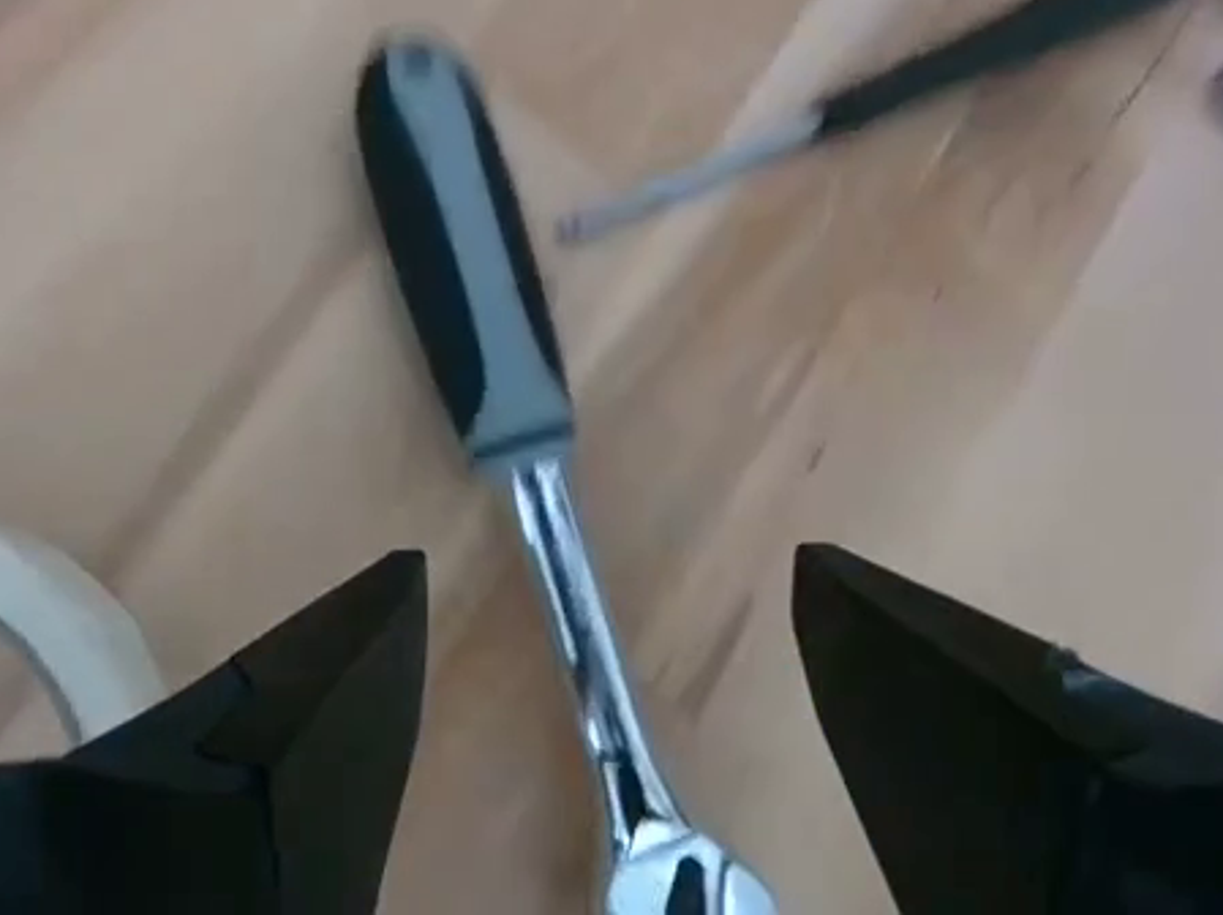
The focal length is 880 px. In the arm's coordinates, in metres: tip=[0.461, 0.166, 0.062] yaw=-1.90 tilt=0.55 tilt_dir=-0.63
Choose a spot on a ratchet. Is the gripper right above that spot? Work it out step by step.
Ratchet: at (516, 426)
Spot straight below the gripper: (538, 577)
Gap right in the picture ≈ -0.005 m
Gap up in the picture ≈ 0.026 m
Picture right, in the arm's axes = (cos(yaw), sin(yaw)) = (cos(-1.90), sin(-1.90)) = (-0.323, -0.946)
Picture up, in the arm's axes = (-sin(yaw), cos(yaw)) = (0.946, -0.323)
Move = gap right * picture right + gap up * picture up = -0.005 * (-0.323, -0.946) + 0.026 * (0.946, -0.323) = (0.026, -0.004) m
New position = tip + move = (0.461, 0.166) + (0.026, -0.004) = (0.487, 0.162) m
Length of the move = sqrt(0.026^2 + (-0.004)^2) = 0.026 m
Lined up (within 0.02 m)? 0.026 >= 0.02, so no
